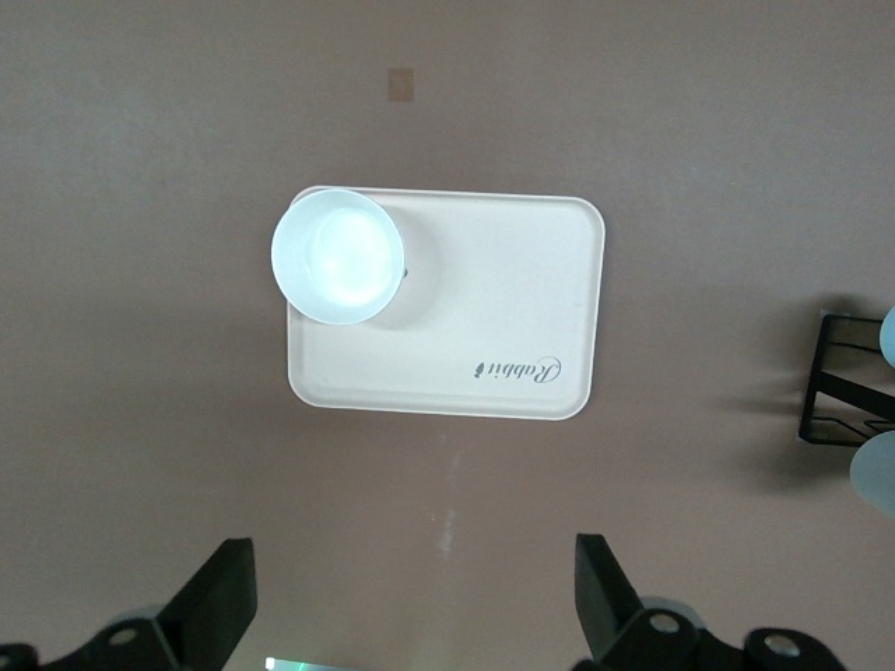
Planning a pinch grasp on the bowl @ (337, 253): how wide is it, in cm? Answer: 11.9cm or so.
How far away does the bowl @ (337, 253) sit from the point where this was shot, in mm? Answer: Around 522mm.
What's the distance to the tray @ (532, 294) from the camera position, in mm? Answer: 535mm.
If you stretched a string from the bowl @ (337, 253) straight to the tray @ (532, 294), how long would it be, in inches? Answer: roughly 7.6in
